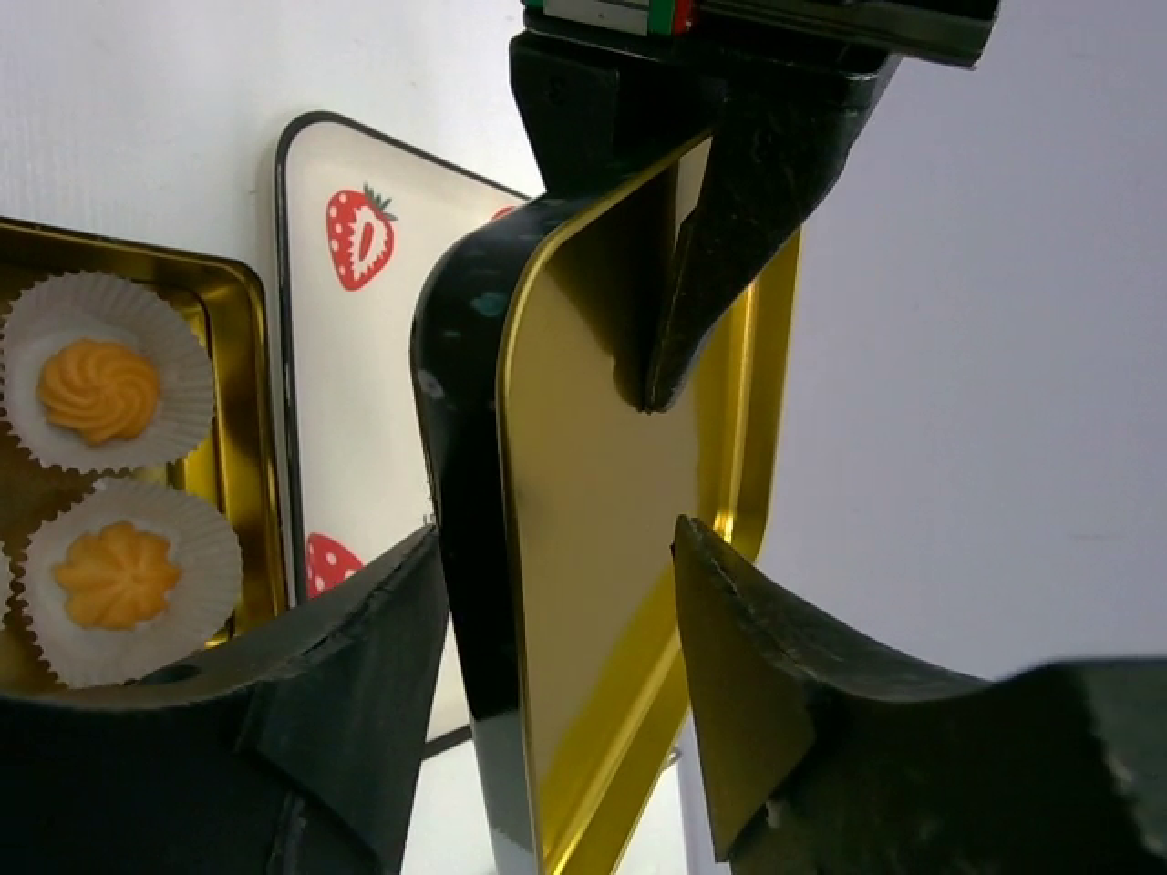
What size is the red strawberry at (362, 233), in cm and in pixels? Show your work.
True size ≈ 5.0 cm
Edge pixels: (353, 189), (371, 277)
Size in the image = √((371 - 353)² + (277 - 189)²) = 90 px
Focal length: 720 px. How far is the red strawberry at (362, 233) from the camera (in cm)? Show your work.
Depth = focal length · true size / size in the image = 720 · 5.0 / 90 = 40.0 cm
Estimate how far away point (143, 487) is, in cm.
27.9
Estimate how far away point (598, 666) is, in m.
0.184
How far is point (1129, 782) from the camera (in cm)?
3.1
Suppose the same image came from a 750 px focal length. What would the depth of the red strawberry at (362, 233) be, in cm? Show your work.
Depth = focal length · true size / size in the image = 750 · 5.0 / 90 = 41.7 cm
